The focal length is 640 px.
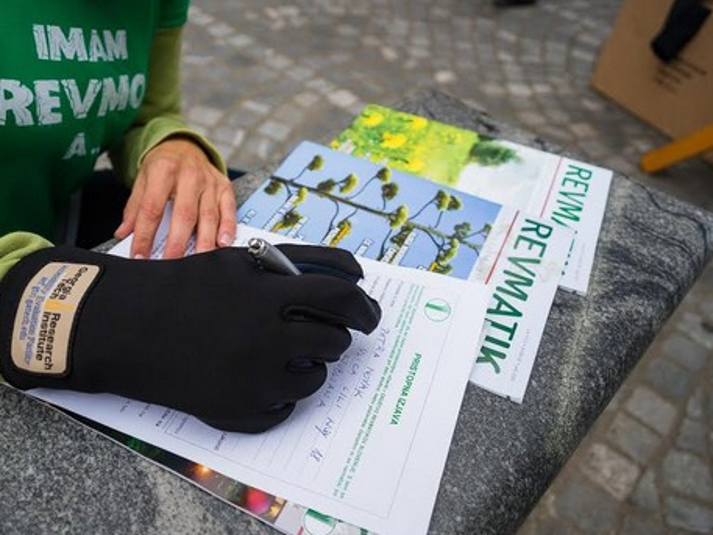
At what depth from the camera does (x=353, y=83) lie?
269 centimetres

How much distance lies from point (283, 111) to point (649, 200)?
1764 millimetres

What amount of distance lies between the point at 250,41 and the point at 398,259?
2.36m

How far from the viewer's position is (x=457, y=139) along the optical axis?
38.5 inches

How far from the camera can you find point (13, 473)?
0.52 meters

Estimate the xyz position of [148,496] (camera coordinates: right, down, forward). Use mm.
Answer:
(-170, 188, 521)

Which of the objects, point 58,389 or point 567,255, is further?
point 567,255

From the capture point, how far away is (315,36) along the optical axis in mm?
2942

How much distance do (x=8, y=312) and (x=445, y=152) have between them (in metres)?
0.63

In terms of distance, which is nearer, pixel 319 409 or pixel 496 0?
pixel 319 409

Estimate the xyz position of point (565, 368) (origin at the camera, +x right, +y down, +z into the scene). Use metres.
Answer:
(0.22, 0.11, 0.68)

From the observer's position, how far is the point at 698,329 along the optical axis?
6.20 feet

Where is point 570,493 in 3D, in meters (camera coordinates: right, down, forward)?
(0.48, 0.51, 1.48)

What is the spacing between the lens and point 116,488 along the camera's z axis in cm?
52

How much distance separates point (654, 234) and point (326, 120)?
5.71 feet

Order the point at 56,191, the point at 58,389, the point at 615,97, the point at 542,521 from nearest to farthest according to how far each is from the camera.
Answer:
the point at 58,389 → the point at 56,191 → the point at 542,521 → the point at 615,97

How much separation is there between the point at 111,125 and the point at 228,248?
43 cm

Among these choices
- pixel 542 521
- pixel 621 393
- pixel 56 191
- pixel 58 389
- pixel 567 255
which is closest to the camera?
pixel 58 389

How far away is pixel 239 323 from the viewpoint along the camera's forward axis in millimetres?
550

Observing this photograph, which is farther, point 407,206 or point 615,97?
point 615,97

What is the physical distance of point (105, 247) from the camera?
746mm

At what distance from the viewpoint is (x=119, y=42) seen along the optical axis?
0.86 metres

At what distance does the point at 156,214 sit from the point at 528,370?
0.47 m
